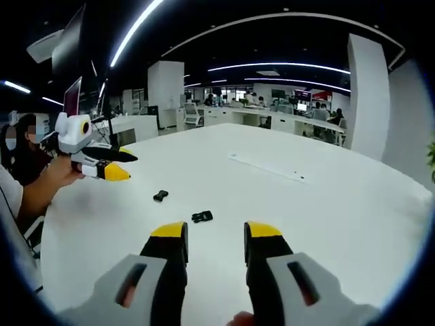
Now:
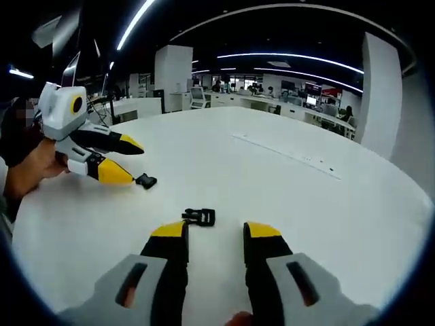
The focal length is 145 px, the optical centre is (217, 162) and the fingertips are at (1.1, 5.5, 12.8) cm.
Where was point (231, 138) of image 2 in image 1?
[224, 159]
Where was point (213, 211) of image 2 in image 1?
[211, 213]
